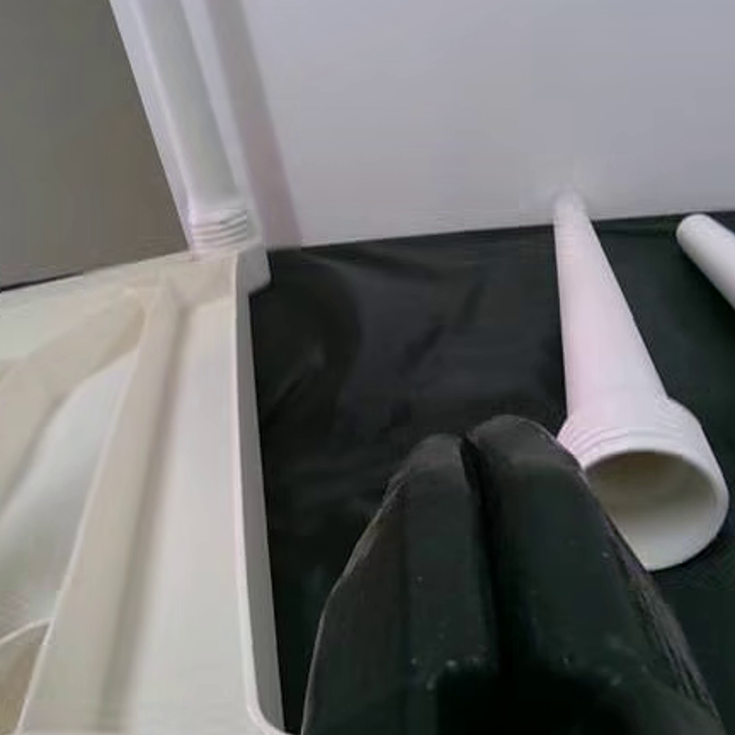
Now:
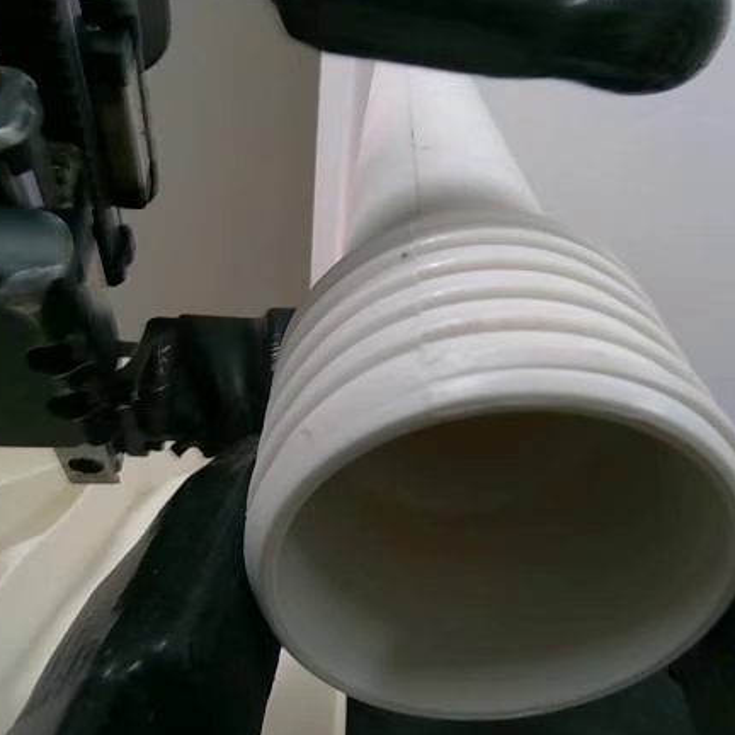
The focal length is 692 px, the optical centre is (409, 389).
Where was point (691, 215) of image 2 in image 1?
out of view
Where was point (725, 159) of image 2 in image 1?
out of view
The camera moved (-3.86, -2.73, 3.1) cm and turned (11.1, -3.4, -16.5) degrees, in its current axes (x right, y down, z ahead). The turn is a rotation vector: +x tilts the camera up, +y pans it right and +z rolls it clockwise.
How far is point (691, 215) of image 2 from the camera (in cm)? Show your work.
Match in image 1: out of view, so can't triangulate
Estimated depth ≈ 51.3 cm
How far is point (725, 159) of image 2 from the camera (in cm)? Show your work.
Match in image 1: out of view, so can't triangulate
Estimated depth ≈ 49.8 cm
